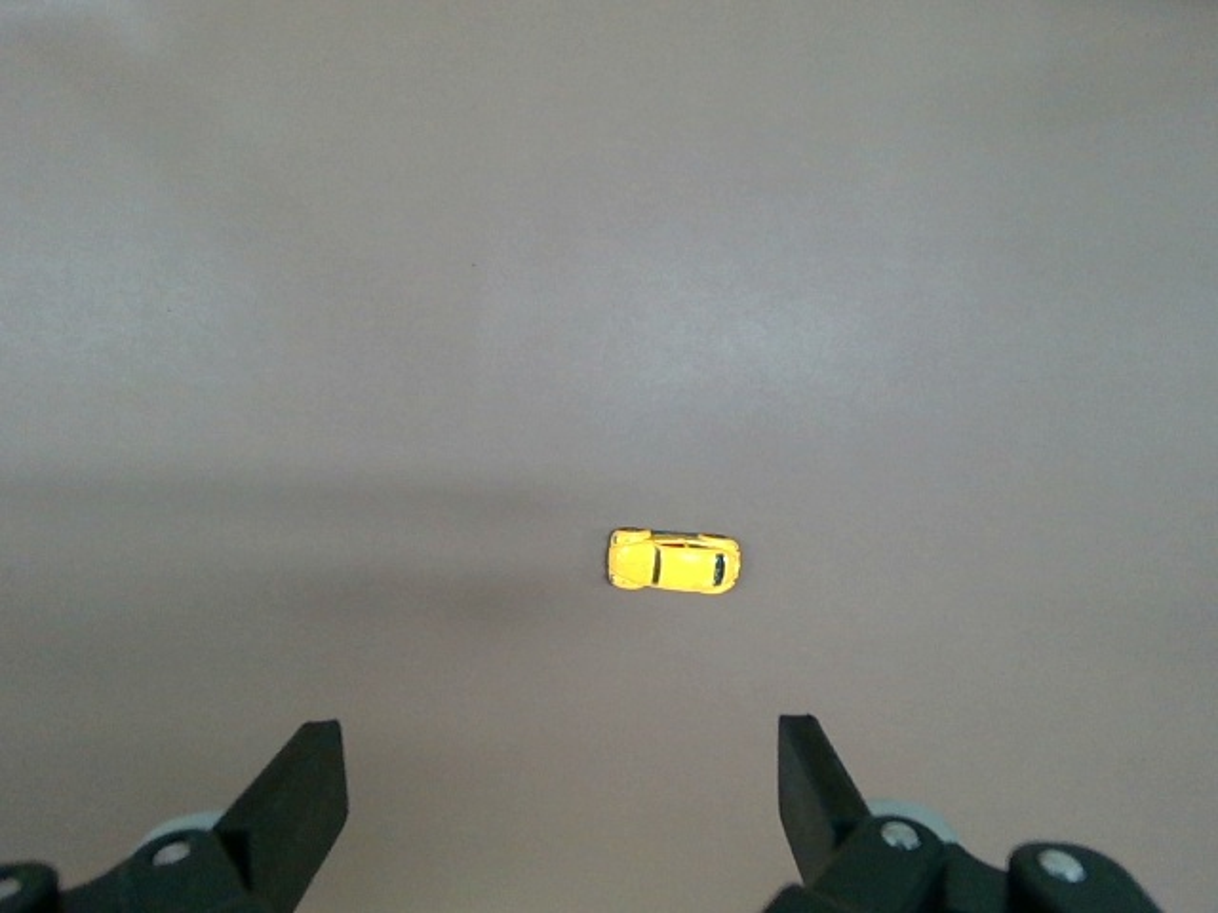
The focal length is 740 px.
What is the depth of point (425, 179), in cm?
58.3
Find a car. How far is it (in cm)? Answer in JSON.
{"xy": [674, 562], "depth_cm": 57.8}
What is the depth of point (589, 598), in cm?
61.4
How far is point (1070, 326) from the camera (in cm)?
59.5
